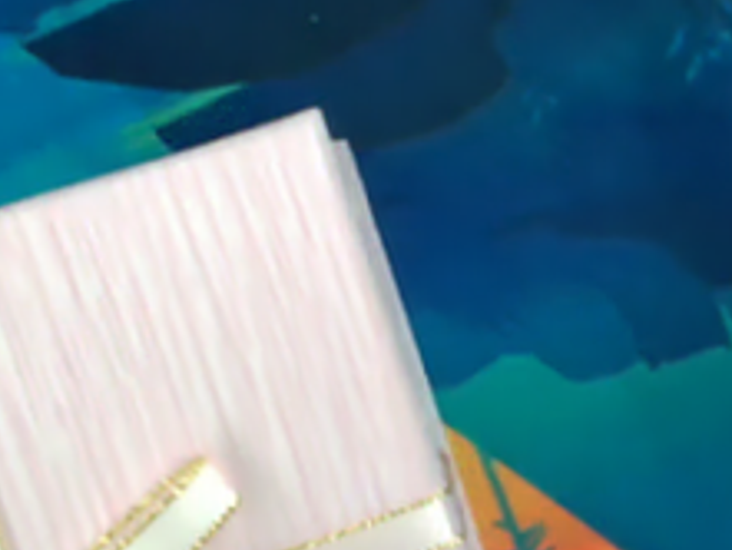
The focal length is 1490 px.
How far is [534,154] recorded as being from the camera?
12.81 inches

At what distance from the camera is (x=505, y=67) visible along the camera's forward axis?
32.5 cm

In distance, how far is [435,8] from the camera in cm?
32.6

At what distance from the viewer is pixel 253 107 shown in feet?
1.09

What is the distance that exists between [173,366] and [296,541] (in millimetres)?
36

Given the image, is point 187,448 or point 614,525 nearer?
point 187,448

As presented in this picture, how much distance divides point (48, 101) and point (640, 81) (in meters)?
0.13

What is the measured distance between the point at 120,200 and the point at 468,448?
0.370ft

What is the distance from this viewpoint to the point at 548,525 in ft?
1.09

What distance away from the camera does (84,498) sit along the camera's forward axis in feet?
0.83

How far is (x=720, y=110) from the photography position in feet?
1.04

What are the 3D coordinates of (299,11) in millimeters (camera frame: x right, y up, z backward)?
(-14, 57, -330)

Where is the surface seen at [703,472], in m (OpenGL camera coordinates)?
(0.075, -0.044, -0.326)

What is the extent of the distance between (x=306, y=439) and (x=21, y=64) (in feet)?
0.42

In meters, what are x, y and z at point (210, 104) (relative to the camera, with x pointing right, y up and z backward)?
(-0.033, 0.037, -0.335)

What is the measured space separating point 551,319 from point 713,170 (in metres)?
0.05

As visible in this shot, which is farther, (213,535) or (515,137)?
(515,137)

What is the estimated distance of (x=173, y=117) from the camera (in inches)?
13.23

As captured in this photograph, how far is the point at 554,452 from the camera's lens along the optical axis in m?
0.33

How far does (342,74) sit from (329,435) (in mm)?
101
